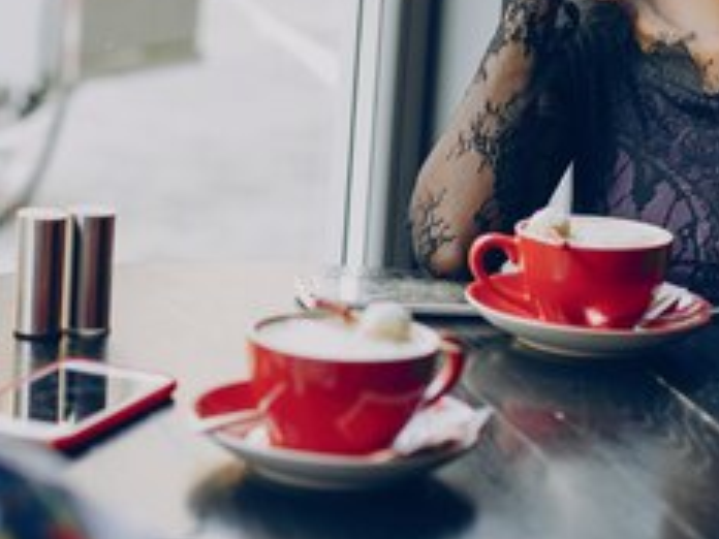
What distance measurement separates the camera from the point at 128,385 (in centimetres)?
163

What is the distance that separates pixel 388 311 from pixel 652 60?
2.71 ft

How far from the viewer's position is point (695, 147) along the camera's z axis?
2.22 metres

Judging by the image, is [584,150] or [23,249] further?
[584,150]

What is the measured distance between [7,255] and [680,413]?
12.2 ft

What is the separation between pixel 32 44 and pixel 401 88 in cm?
300

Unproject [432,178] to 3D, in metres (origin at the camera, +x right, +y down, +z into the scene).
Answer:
(0.07, -0.08, 2.20)

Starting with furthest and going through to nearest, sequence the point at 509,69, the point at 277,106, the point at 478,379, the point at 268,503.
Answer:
the point at 277,106 → the point at 509,69 → the point at 478,379 → the point at 268,503

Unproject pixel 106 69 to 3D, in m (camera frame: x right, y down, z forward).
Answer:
(-0.59, -0.46, 5.63)

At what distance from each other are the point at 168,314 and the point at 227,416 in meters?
0.36

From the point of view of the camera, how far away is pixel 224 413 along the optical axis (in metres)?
1.54

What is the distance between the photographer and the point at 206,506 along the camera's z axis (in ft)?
4.68

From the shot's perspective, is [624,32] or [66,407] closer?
[66,407]

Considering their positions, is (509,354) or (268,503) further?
(509,354)

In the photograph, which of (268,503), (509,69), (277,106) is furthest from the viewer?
(277,106)

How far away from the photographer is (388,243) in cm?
249

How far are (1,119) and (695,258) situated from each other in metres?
3.64

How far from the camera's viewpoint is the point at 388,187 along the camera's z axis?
8.16ft

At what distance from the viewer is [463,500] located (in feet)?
4.84

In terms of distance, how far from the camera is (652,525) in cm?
147

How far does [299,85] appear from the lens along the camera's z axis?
7.51 meters

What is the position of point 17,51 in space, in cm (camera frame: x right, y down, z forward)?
(-76, -48, 538)

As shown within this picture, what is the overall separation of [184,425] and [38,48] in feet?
12.8
